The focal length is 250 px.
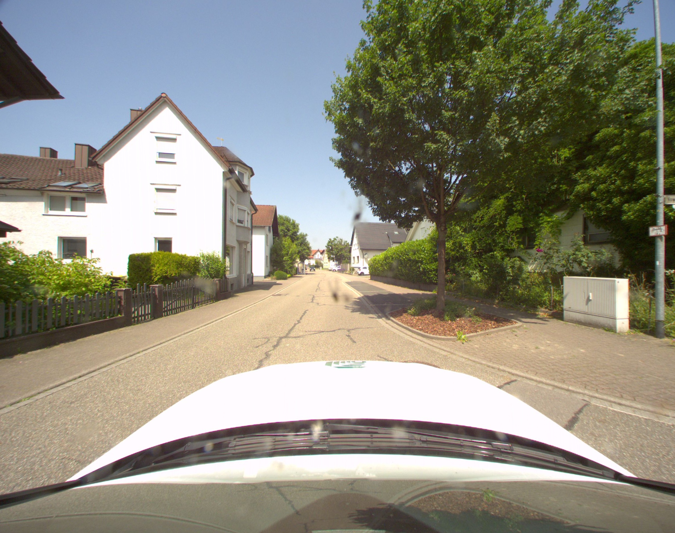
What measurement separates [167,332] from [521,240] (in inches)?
539

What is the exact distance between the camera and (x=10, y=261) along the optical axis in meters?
4.37

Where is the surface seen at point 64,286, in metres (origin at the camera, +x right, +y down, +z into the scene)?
(-6.14, 0.46, 5.58)

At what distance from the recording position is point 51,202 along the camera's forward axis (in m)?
12.0

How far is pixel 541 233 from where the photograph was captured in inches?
401

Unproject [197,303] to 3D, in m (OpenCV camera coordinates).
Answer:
(-5.66, 1.49, 9.85)

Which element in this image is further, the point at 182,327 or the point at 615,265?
the point at 615,265

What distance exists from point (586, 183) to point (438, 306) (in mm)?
6313

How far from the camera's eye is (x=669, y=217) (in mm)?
5648

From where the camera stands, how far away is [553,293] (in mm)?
7500

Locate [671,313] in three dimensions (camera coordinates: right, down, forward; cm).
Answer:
(664, 97, 509)

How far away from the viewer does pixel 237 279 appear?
53.6ft

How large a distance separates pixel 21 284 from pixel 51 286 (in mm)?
963

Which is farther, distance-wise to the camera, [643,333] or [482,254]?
[482,254]

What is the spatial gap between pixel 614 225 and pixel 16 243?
15.2 metres

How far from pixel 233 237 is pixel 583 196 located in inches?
638

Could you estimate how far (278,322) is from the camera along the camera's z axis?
23.6ft

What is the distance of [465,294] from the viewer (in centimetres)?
1145

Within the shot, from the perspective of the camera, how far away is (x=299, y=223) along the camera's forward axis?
2075 inches

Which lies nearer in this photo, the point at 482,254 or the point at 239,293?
the point at 482,254

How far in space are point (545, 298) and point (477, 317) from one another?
3.14 m

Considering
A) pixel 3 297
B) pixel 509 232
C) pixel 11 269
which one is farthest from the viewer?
pixel 509 232

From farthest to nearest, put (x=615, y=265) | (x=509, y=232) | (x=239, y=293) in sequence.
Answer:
(x=239, y=293) > (x=509, y=232) > (x=615, y=265)
